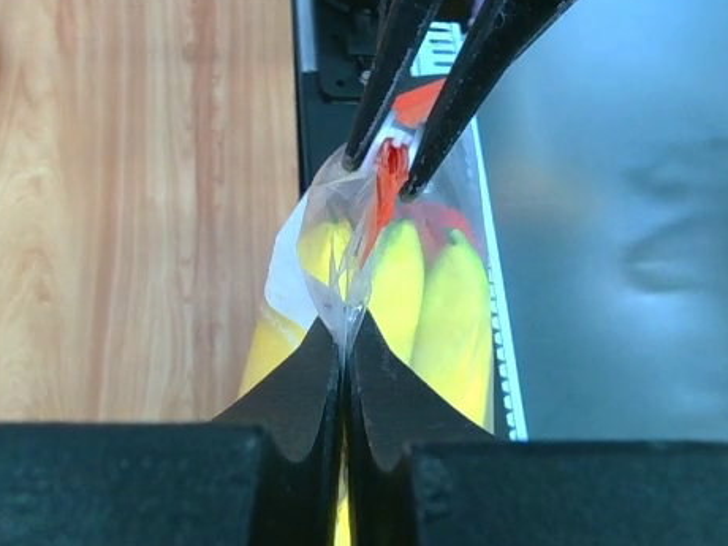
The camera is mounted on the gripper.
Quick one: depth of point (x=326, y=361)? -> Around 4.1 in.
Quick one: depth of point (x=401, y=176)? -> Around 5.1 in.
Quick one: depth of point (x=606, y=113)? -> Around 19.3 in.
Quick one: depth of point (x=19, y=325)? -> Around 14.3 in.
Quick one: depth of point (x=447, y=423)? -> Around 3.2 in.
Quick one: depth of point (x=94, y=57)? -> Around 16.4 in.
